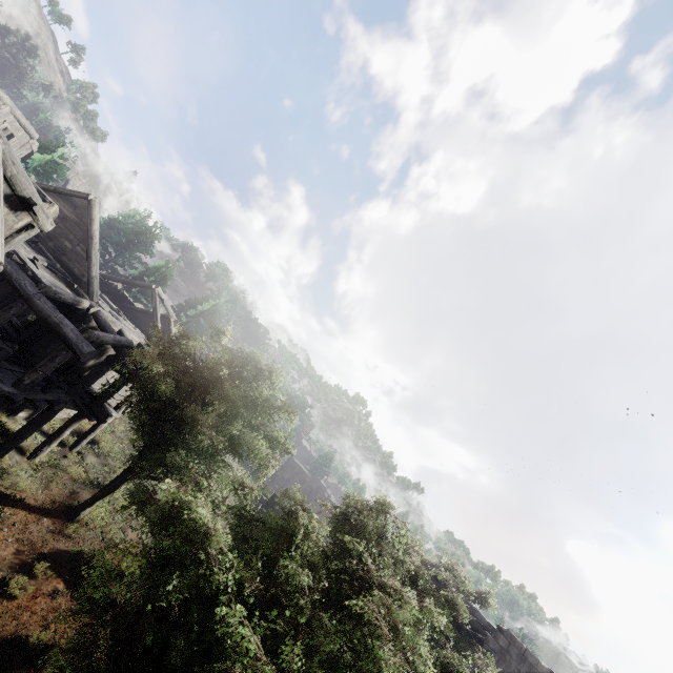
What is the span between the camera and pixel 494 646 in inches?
631

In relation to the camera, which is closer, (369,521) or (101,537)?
(369,521)

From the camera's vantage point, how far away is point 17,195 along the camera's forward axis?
695cm

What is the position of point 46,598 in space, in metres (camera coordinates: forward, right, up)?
(10.02, -8.63, -7.82)

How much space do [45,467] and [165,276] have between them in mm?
23435

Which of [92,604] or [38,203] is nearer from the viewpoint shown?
[92,604]

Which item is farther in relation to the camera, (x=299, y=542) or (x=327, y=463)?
(x=327, y=463)

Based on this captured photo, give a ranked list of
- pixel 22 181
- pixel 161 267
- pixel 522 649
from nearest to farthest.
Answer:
1. pixel 22 181
2. pixel 522 649
3. pixel 161 267

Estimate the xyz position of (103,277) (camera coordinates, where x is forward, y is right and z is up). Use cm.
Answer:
(2388, -1653, 422)

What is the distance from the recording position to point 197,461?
10.4m

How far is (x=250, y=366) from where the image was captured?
44.2 feet

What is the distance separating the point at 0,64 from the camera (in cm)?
5375

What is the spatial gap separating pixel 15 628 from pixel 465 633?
23052 mm

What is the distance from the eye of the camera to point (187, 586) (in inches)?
213

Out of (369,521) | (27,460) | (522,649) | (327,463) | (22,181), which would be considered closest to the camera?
(22,181)

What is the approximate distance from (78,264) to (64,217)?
256 cm

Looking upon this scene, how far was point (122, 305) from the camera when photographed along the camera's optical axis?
2797 centimetres

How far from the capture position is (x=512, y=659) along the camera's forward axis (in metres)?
16.0

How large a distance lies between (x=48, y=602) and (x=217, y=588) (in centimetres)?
869

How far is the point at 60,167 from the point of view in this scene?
87.0ft

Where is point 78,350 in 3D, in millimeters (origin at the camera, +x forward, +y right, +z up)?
(11516, -8835, -486)

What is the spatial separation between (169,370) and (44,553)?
22.9 ft

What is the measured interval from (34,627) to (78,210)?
1553 cm
